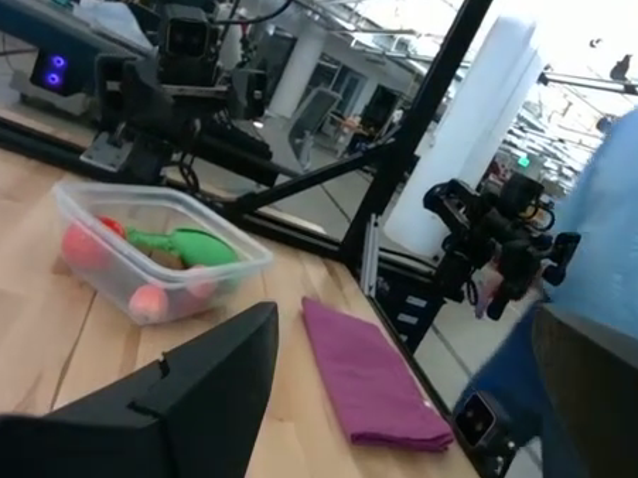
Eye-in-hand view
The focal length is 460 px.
[request] Tell me how far it is between the point at (406,147) and the point at (627,391). I need it in centimeters. A rough figure will do. Tell me briefly.
[reply] That's roughly 70 cm.
[request] Tell me how far it is between the point at (183,273) and the point at (362,37). I need it in centimeters. A rough figure will do. Tell me briefly.
[reply] That's roughly 440 cm.
[request] Tell me how far it is between the point at (484,113) and the point at (57,38). I need it in centimeters. A rough figure will do. Tell me briefly.
[reply] That's roughly 330 cm.
[request] depth from camera for the point at (484,113)
I need it in centimeters. A rough figure will do. Tell me briefly.
[reply] Roughly 359 cm.
[request] What depth would a depth sensor at the camera report for the point at (183,273) (centimeters)? A rough figure will do. Tell me briefly.
[reply] Somewhere near 38 cm.
